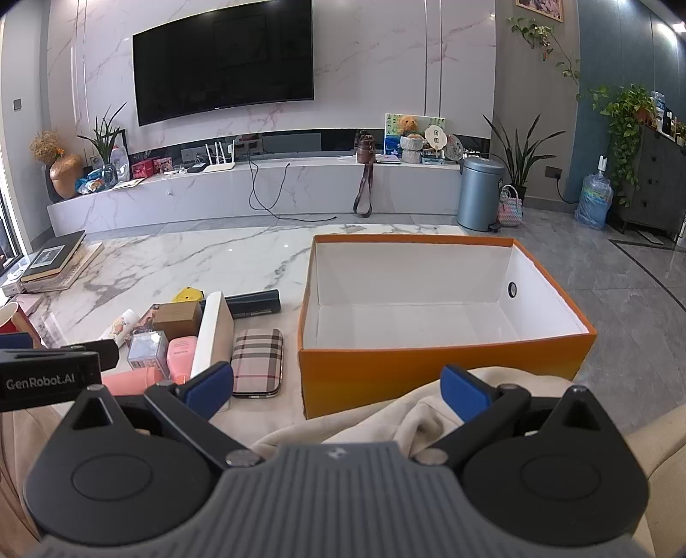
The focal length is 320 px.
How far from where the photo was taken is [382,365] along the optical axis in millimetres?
244

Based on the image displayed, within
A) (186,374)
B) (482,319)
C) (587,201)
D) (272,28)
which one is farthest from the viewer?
(587,201)

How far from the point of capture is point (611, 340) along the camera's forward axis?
906 mm

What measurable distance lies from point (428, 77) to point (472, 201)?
2.720ft

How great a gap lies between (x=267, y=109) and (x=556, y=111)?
2000 millimetres

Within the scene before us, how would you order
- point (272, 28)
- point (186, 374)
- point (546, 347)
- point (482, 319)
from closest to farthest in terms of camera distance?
point (546, 347)
point (186, 374)
point (482, 319)
point (272, 28)

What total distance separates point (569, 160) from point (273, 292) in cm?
251.5

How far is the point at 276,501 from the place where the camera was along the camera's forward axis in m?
0.047

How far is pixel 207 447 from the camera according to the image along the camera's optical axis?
6.3 centimetres

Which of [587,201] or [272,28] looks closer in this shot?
[272,28]

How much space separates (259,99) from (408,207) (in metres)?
1.103

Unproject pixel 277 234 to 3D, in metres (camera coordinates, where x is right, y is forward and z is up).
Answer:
(-0.133, 0.685, 0.118)

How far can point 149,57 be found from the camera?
1.363 metres

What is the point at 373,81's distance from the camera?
1632mm

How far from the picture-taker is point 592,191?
174.9 centimetres

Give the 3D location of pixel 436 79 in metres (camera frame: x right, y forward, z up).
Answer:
(0.603, 1.611, 1.289)

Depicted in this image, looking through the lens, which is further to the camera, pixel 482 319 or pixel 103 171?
pixel 103 171

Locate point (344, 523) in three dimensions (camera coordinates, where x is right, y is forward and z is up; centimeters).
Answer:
(0.1, 4.3, -3.8)

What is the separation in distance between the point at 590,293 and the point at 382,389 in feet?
4.760

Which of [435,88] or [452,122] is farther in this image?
[452,122]

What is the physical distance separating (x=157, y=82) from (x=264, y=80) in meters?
0.717

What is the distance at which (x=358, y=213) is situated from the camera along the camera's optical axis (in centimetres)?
185.4

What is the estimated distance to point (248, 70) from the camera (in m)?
1.499
